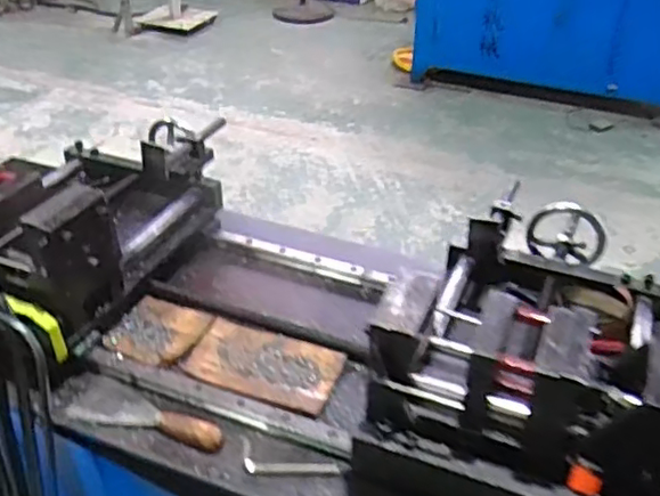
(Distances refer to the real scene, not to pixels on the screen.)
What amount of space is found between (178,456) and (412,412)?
0.279m

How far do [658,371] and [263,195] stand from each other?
2314 mm

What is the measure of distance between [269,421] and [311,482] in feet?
0.288

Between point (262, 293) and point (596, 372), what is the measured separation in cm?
53.8

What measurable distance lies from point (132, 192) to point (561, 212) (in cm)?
66.1

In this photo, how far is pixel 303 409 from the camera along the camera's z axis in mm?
835

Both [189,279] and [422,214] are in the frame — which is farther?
[422,214]

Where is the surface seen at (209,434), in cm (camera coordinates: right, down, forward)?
(-13.9, 21.6, 80.5)

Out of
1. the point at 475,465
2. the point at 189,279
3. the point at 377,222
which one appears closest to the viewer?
the point at 475,465

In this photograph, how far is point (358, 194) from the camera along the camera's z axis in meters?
2.874

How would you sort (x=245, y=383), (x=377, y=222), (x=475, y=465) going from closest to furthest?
(x=475, y=465), (x=245, y=383), (x=377, y=222)

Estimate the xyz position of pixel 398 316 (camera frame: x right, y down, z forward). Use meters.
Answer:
(0.067, 0.067, 0.678)

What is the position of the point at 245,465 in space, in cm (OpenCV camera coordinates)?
(-9.5, 24.7, 79.0)

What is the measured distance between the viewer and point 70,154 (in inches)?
47.27

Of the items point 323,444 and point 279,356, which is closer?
point 323,444

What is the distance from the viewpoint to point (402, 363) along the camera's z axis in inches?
27.00

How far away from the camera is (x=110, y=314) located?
0.960 metres

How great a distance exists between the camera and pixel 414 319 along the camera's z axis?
680mm

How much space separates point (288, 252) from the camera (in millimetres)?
1099

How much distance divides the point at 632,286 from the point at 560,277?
9.4cm

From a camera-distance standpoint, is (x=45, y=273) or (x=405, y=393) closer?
(x=405, y=393)

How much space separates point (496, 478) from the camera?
2.204ft

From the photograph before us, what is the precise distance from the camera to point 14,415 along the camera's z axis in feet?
2.746
